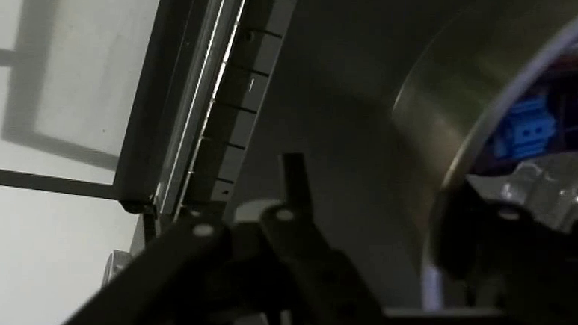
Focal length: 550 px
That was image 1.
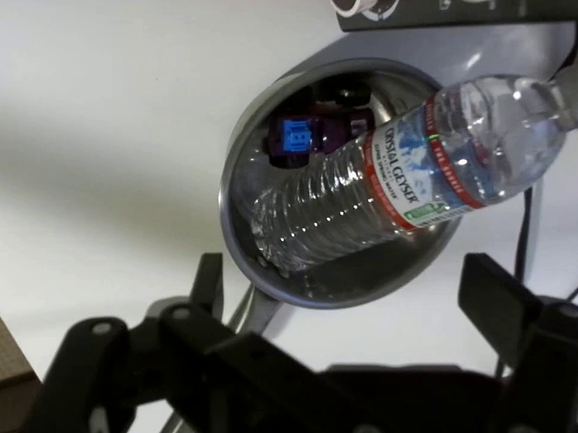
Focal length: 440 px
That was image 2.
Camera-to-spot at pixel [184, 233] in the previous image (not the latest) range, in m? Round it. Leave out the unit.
0.12
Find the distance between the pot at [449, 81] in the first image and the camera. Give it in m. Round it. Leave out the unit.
0.17
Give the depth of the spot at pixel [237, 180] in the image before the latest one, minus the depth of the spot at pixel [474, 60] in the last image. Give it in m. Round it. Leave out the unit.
-0.12
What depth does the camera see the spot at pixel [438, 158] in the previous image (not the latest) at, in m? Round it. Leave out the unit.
0.15
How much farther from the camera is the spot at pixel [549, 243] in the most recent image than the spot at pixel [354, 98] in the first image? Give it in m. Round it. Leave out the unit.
0.23
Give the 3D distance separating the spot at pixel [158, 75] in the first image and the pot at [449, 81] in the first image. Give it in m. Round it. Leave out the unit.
0.25
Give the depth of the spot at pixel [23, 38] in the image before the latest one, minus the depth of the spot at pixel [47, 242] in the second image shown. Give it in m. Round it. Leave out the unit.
0.06
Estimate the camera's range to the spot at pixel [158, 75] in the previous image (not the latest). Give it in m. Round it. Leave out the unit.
0.37
